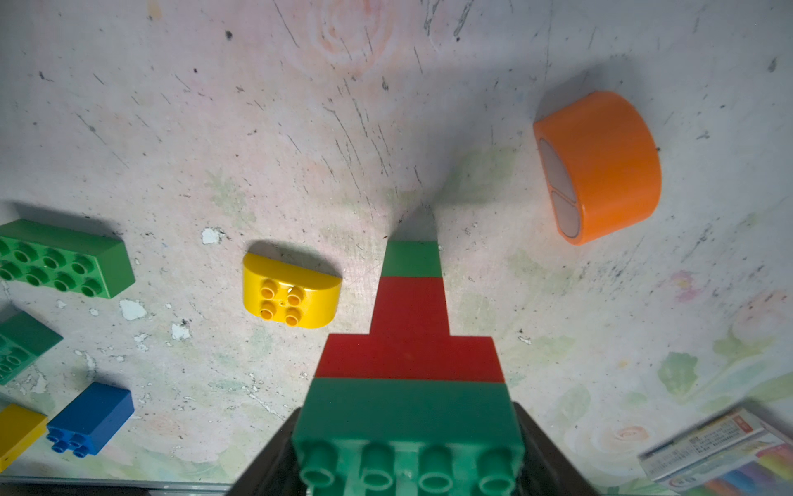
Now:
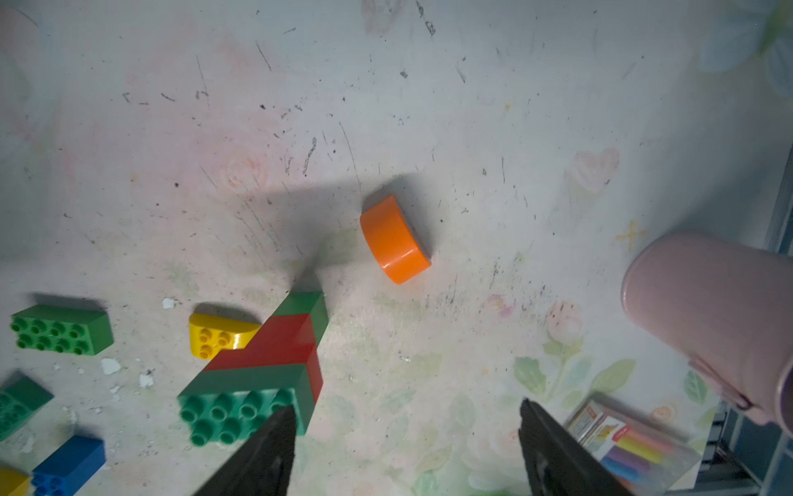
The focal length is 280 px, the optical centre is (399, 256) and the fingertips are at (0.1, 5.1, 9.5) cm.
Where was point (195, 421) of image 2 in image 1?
[331, 482]
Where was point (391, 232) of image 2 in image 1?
[617, 155]
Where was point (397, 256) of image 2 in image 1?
[617, 198]
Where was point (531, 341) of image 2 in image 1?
[702, 335]
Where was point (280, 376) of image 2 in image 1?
[477, 414]
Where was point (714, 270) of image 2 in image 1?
out of view
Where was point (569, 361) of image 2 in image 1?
[738, 363]
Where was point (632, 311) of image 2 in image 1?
out of view
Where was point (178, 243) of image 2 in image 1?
[228, 145]
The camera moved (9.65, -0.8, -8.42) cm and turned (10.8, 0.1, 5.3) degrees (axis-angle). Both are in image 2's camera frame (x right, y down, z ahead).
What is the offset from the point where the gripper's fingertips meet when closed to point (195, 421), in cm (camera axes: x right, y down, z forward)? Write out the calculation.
Match in image 1: (331, 482)
Lens distortion: small
With the camera's turn undone = (331, 482) rotated by (-10.8, -0.1, -5.3) degrees = (345, 593)
Parallax in y = 593 − 421 = 172 px
Pixels from centre = 593 − 256 = 337 px
Depth = (focal length × move down − pixels from centre × move ahead) ÷ parallax = (280 × (-0.8) − 337 × (-8.42)) ÷ 172 = (-224 − (-2837.54)) ÷ 172 = 2613.54 ÷ 172 = 15.2 cm
Right of the camera ≈ -11.1 cm
Down from the camera ≈ 8.4 cm
From the fingertips = (right, down, depth) − fingertips = (-11.1, 8.4, 15.2) − (0.1, 5.1, 9.5) = (-11.2, 3.3, 5.7) cm
Would the fingertips close on that exact spot? no
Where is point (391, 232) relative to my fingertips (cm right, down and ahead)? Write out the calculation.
Match in image 1: (617, 155)
Lens distortion: small
With the camera's turn undone = (617, 155) rotated by (-10.8, -0.1, -5.3) degrees = (597, 193)
Parallax in x = 597 − 391 = 206 px
Pixels from centre = 597 − 399 = 198 px
Depth = (focal length × move right − pixels from centre × move ahead) ÷ parallax = (280 × 9.65 − 198 × (-8.42)) ÷ 206 = (2702 − (-1667.16)) ÷ 206 = 4369.16 ÷ 206 = 21.2 cm
Right of the camera ≈ -0.6 cm
Down from the camera ≈ -1.6 cm
From the fingertips = (right, down, depth) − fingertips = (-0.6, -1.6, 21.2) − (0.1, 5.1, 9.5) = (-0.7, -6.7, 11.7) cm
Would the fingertips close on that exact spot? no
